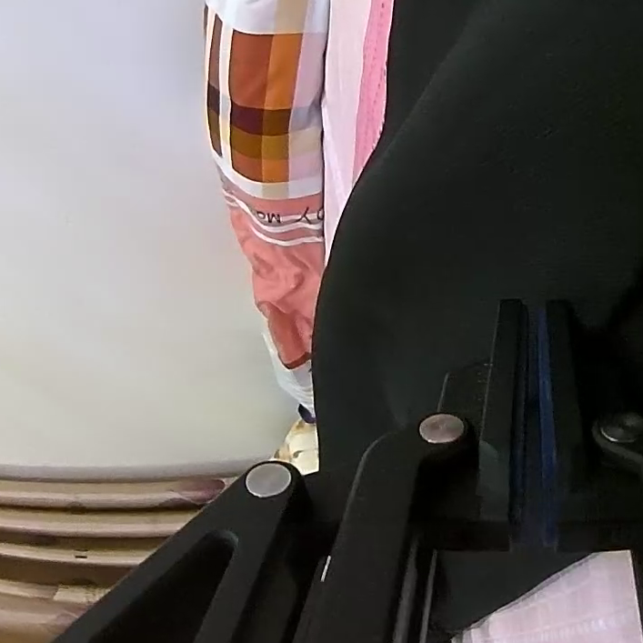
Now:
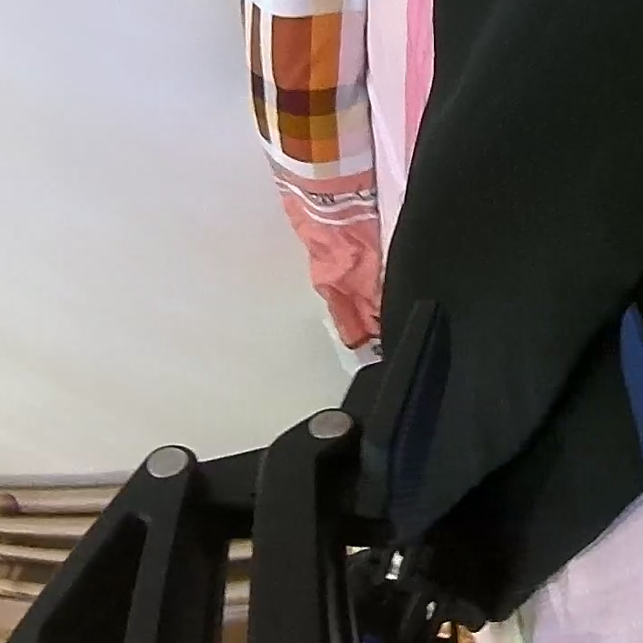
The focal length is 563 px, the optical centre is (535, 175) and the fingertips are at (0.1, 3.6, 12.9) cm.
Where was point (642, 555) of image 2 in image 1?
[561, 623]
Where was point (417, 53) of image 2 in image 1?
[371, 87]
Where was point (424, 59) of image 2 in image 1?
[377, 94]
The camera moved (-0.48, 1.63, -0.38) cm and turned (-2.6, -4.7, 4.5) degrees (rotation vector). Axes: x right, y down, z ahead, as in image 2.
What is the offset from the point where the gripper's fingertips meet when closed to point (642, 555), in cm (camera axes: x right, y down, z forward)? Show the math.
Same point in image 1: (561, 623)
Lens distortion: too large to triangulate
Estimated depth ≈ 14.6 cm
Right of the camera ≈ 3.4 cm
Down from the camera ≈ 12.0 cm
Offset = (right, down, depth) − fingertips = (3.4, 12.0, 14.6) − (0.1, 3.6, 12.9) = (3.3, 8.4, 1.7) cm
If I closed now, would that point be between the fingertips? no
